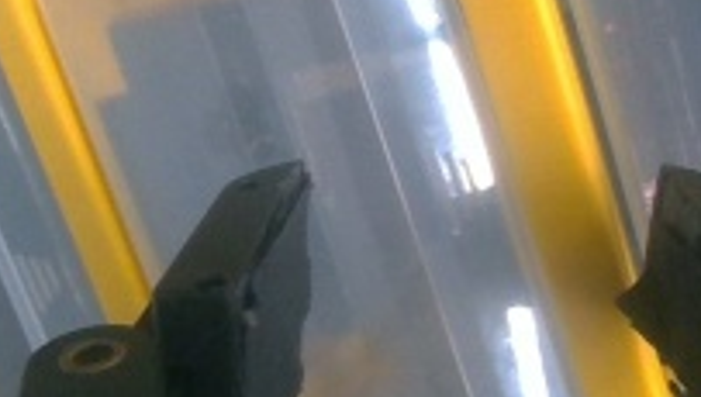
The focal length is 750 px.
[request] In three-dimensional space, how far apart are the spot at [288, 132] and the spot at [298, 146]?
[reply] 0.3 centimeters
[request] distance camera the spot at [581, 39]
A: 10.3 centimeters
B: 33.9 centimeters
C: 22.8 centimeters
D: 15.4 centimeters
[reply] A: 10.3 centimeters
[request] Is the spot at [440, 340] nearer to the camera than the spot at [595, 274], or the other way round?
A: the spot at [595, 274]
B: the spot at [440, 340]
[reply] A: the spot at [595, 274]
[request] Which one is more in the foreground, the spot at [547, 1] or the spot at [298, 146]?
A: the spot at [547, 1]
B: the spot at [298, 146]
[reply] A: the spot at [547, 1]
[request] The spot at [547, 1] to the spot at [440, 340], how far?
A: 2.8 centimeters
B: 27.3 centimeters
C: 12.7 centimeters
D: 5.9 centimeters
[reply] D: 5.9 centimeters
